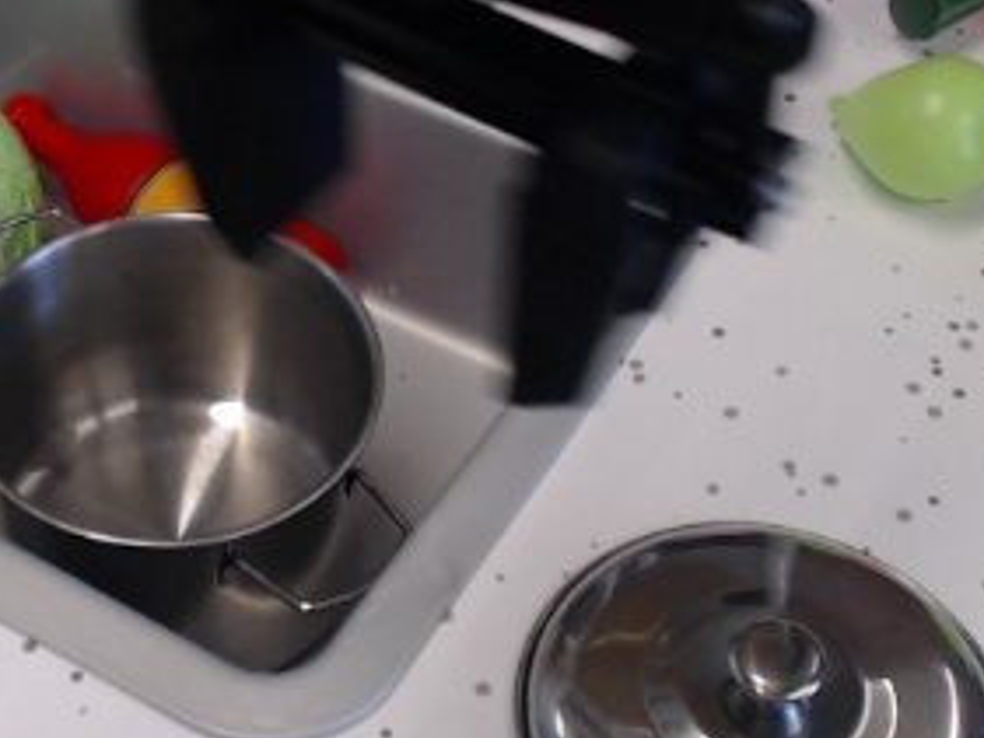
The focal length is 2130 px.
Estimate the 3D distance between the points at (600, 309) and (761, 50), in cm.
4.4
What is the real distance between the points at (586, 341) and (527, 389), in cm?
1.6
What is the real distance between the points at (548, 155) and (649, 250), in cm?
4.1
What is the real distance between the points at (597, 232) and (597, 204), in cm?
0.4
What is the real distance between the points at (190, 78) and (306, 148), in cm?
3.2
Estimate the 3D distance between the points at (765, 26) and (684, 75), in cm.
1.4
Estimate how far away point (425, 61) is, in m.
0.27
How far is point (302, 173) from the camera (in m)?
0.31
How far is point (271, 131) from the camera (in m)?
0.30
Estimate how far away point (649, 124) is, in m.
0.24
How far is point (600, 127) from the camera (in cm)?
24.5
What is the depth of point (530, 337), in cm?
27.1
